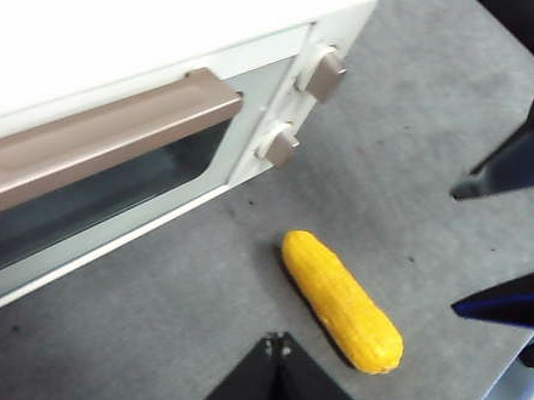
Operator: Project the fingertip-to-beige bar handle vector onto the approach axis: how long is it?
Robot: Roughly 10.8 centimetres.
Operator: To grab the beige bar handle, do I steer left or right?
Robot: Left.
Operator: Approach-axis distance from fingertips to the corn, please.
Robot: Roughly 27.8 centimetres.
Operator: For alignment with the corn, what lateral step should the arm take?
Robot: Right 4.9 centimetres.
